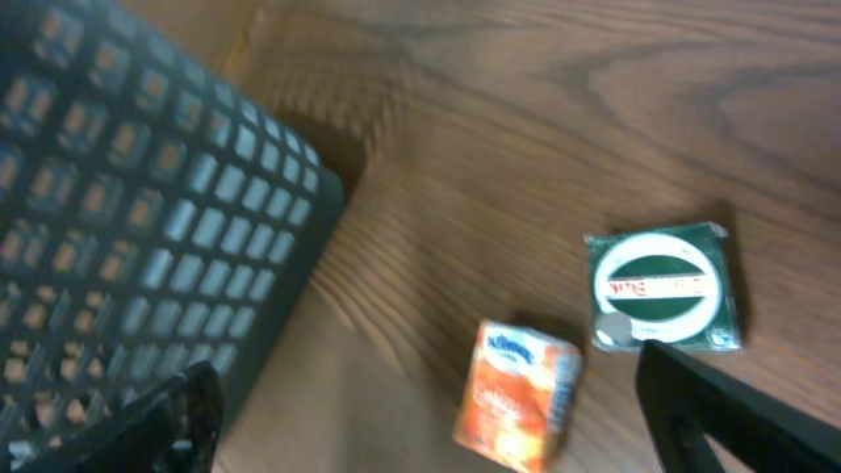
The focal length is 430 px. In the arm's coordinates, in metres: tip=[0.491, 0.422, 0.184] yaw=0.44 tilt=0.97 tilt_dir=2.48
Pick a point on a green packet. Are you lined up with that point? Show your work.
Green packet: at (661, 294)
Spot straight below the gripper: (602, 406)
Offset right in the image ≈ 0.042 m
Offset up in the image ≈ 0.051 m
Image right, in the arm's axes = (cos(yaw), sin(yaw)) = (cos(0.44), sin(0.44)) = (0.905, 0.426)
Image up, in the arm's axes = (-sin(yaw), cos(yaw)) = (-0.426, 0.905)
Move = offset right * image right + offset up * image up = 0.042 * (0.905, 0.426) + 0.051 * (-0.426, 0.905) = (0.016, 0.064) m
Goal = tip + move = (0.491, 0.422) + (0.016, 0.064) = (0.507, 0.486) m
Distance to move = sqrt(0.016^2 + 0.064^2) = 0.066 m
Lined up (within 0.02 m)? 0.066 >= 0.02, so no
